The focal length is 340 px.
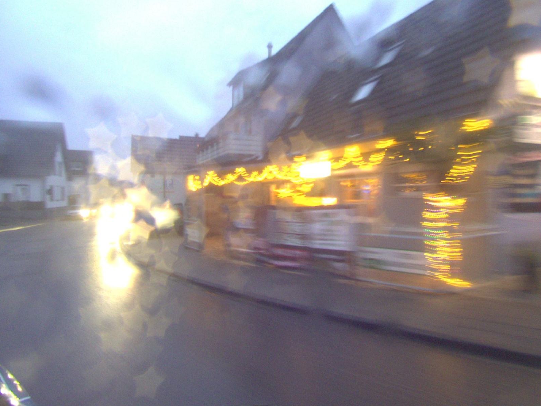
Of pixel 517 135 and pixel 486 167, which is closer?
pixel 517 135

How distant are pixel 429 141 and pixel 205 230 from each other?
6936 mm

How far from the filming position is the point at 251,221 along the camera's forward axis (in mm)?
8223

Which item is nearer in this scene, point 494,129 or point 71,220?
point 494,129

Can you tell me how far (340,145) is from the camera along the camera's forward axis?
368 inches

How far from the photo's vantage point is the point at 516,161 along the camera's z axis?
543cm

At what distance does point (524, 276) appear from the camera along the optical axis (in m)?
6.16

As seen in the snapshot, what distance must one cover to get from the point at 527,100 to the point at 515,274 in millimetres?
2986

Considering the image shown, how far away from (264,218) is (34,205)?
107ft

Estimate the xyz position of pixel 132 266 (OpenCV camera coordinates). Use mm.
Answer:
(-8003, 3569, 19344)

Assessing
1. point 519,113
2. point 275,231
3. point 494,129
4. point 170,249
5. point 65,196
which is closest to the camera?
point 494,129

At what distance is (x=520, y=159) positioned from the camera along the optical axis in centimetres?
527

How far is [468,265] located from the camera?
19.5 ft

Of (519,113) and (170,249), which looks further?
(170,249)

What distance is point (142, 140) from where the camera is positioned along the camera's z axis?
2175cm

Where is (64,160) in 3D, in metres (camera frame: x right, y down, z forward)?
(-24.70, -5.00, 39.96)

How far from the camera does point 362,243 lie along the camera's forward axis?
20.3ft

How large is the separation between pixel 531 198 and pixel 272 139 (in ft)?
34.7

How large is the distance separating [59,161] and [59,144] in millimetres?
2802

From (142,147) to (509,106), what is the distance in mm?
19816

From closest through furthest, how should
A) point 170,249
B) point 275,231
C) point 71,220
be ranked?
point 275,231 → point 170,249 → point 71,220

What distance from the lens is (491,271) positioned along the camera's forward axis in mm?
6011

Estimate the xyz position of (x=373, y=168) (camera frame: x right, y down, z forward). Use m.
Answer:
(2.57, -0.82, 8.45)
